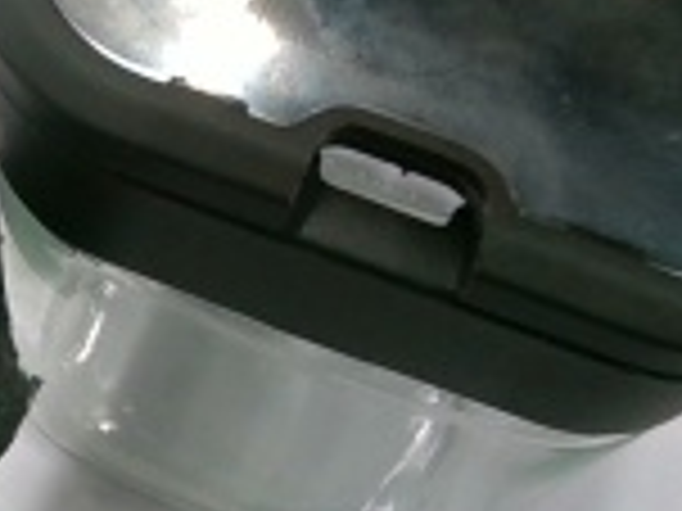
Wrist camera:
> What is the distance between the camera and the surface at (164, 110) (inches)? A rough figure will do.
3 inches
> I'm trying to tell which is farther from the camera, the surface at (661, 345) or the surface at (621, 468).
the surface at (621, 468)
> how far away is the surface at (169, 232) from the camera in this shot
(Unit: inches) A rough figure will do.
3 inches
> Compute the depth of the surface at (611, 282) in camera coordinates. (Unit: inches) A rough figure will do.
3 inches
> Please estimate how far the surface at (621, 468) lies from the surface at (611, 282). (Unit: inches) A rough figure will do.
4 inches
